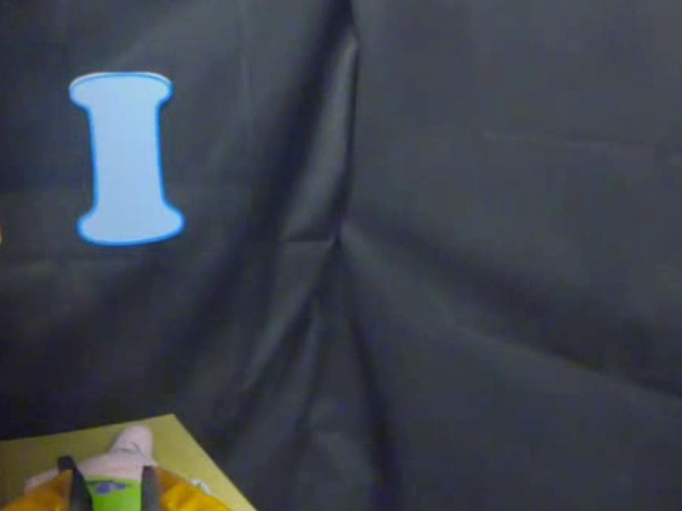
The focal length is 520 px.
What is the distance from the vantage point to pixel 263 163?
2.825 ft

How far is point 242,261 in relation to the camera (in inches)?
34.95

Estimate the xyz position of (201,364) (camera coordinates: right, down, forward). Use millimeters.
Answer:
(-249, 230, 891)

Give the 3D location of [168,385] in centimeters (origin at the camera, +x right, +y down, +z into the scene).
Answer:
(-30.1, 27.0, 85.3)

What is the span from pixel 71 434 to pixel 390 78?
0.93 meters

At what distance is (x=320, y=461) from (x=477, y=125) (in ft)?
2.81

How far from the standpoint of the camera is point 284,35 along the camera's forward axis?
851mm

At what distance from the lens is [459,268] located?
0.86m

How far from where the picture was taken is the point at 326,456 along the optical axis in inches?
43.25

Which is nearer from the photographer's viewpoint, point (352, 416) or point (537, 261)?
point (537, 261)

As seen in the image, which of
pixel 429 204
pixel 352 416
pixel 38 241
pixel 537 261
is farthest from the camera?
pixel 352 416

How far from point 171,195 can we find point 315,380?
56.0 centimetres

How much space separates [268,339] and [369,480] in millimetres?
452

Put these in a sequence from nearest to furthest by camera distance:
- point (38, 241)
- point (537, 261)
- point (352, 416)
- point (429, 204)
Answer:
point (38, 241)
point (537, 261)
point (429, 204)
point (352, 416)

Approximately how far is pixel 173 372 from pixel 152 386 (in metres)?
0.05

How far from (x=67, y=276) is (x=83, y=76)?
0.35m

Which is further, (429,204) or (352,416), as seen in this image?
(352,416)

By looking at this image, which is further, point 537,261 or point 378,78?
point 378,78

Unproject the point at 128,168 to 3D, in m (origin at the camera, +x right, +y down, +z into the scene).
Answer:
(-0.314, -0.154, 0.708)

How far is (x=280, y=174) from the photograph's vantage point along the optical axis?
0.89 m

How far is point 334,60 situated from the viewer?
923mm

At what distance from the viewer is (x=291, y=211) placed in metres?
0.94

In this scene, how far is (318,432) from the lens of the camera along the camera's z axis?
110.1 centimetres
